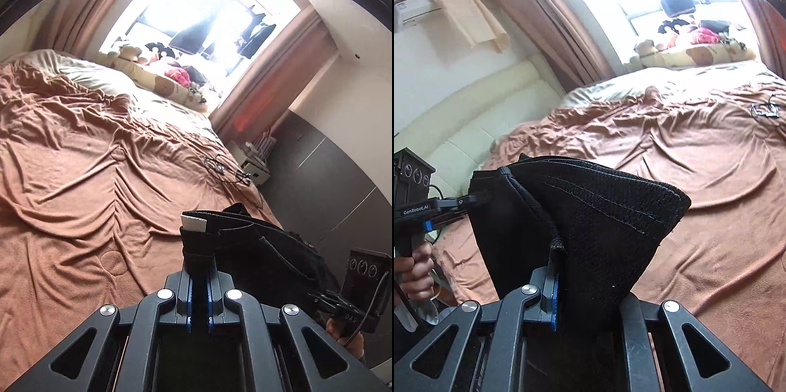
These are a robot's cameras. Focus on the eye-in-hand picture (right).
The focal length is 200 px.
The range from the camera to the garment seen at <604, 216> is 8.9cm.
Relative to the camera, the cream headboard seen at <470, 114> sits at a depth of 105.4cm.
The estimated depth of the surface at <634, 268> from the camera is 7.5cm.
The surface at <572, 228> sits 9.8cm from the camera.
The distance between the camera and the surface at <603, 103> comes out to 92.8cm.
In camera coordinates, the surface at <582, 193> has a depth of 10.1cm.
